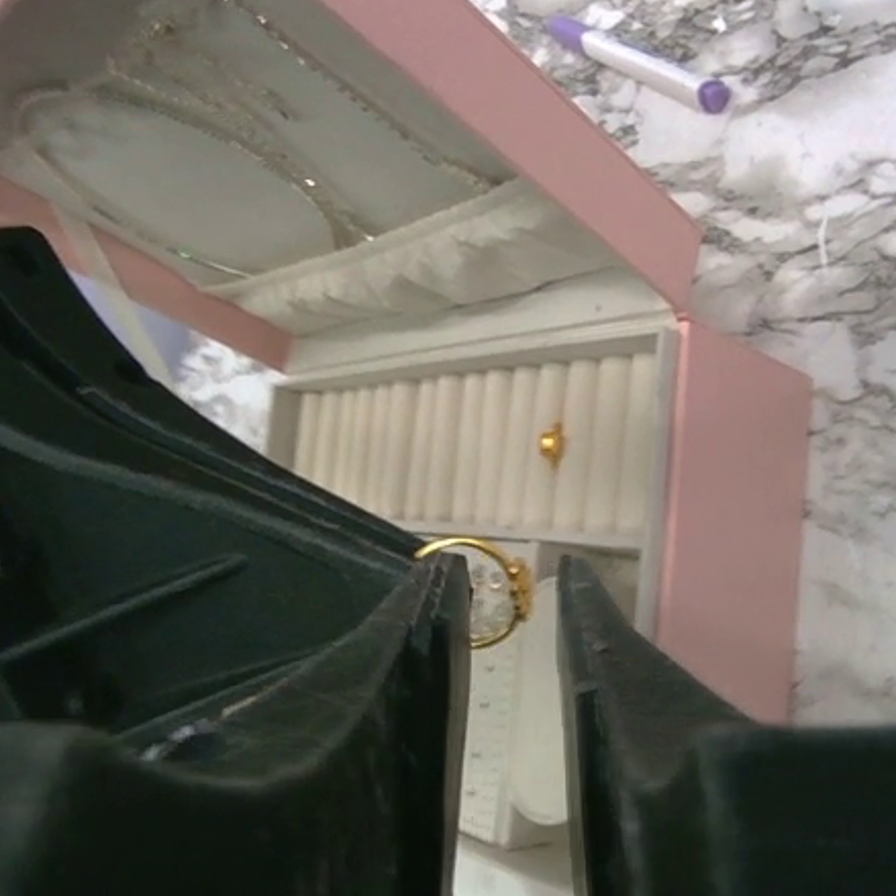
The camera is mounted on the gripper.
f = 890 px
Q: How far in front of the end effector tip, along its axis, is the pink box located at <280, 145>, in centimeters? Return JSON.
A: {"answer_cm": 15.8}
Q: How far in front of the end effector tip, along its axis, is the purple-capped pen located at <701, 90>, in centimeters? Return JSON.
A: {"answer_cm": 26.7}
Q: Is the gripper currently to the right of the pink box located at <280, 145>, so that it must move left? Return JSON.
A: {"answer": true}
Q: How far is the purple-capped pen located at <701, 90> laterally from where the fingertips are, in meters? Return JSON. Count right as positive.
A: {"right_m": 0.071}
